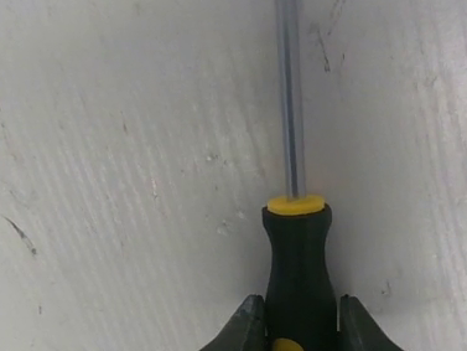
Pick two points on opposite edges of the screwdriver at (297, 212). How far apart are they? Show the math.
Real size: about 1.8 cm
Edge pixels: (263, 214), (330, 211)
Size in pixels = sqrt((330 - 263)^2 + (214 - 211)^2) = 67 px
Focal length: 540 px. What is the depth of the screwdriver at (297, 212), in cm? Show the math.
Distance = focal length * real size / size in pixels = 540 * 1.8 / 67 = 14.5 cm
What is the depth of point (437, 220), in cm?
14.5
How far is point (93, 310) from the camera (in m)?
0.17
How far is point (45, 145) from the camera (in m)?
0.15
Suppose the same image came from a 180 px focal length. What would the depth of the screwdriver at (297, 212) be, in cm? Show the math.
Distance = focal length * real size / size in pixels = 180 * 1.8 / 67 = 4.8 cm
